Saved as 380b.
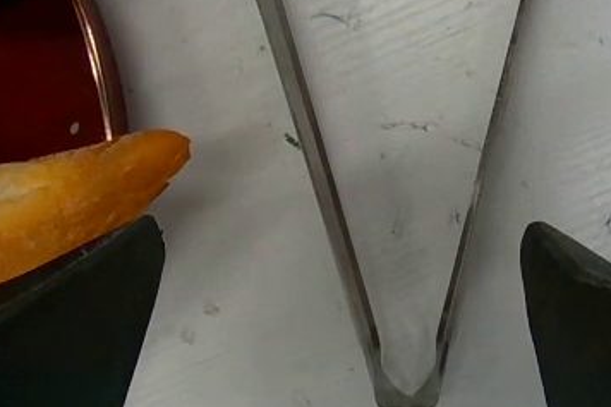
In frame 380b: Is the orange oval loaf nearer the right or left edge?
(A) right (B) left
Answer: (B)
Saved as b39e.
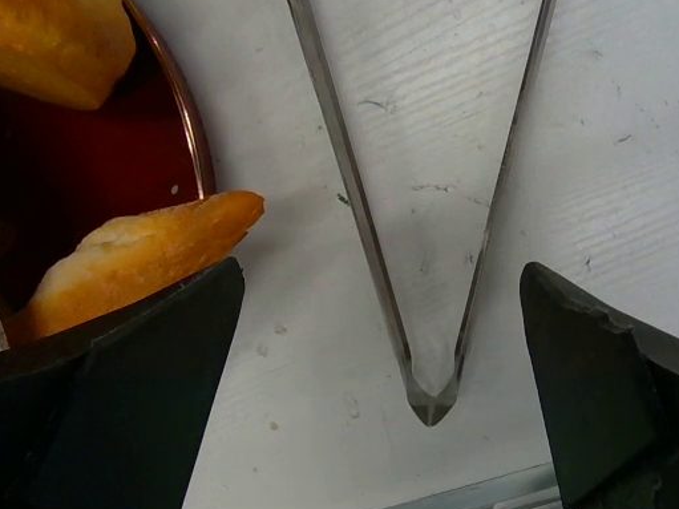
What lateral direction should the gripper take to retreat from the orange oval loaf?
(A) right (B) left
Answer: (A)
